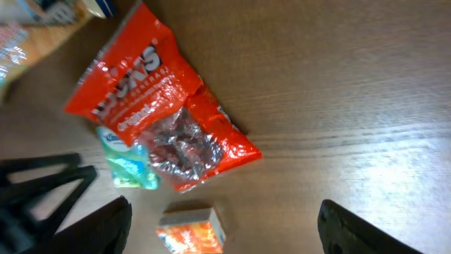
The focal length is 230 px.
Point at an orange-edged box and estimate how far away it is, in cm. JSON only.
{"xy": [190, 231], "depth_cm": 26.8}
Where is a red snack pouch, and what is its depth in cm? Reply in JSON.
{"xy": [143, 94], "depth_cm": 17.8}
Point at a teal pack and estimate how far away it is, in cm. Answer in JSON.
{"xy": [132, 173], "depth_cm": 24.7}
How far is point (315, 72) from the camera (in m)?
0.19
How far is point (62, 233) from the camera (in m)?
0.06
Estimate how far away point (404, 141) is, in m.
0.20
